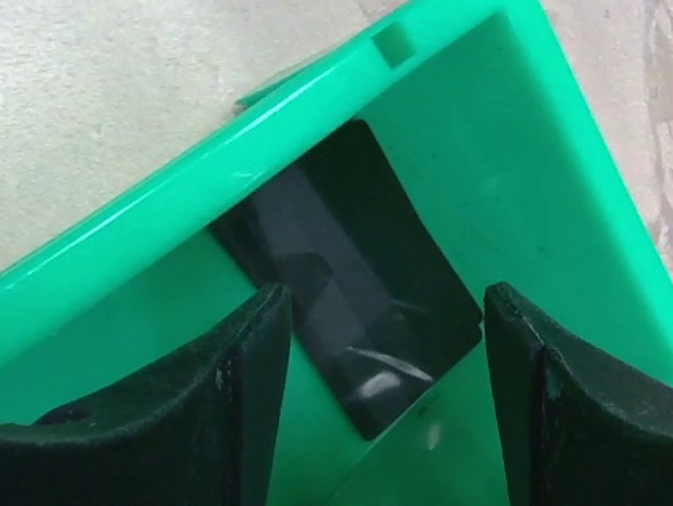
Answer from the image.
Q: The point at <472, 125> from the point at <388, 256>, distance? I need it in millimetres.
A: 59 mm
Q: When you look at this picture and think about how far things are from the camera, which would you say is nearer, the point at <326, 40> or the point at <158, 495>?
A: the point at <158, 495>
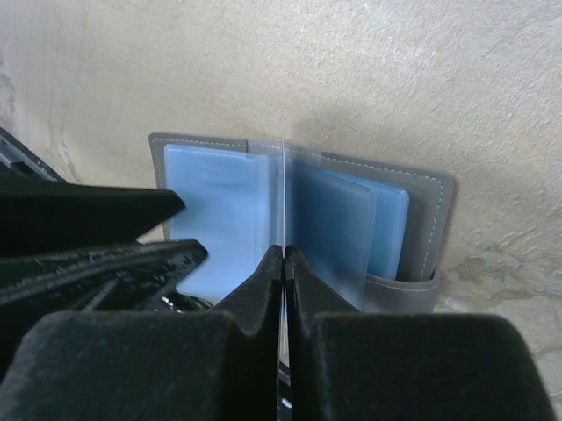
Q: The point at <310, 170> from the point at <64, 191>, distance? I need it in millimetres.
A: 105 mm
Q: When you look at this picture and think about how far things are from the camera, which would you say is nearer, the point at <434, 210> or the point at <118, 21>?
A: the point at <434, 210>
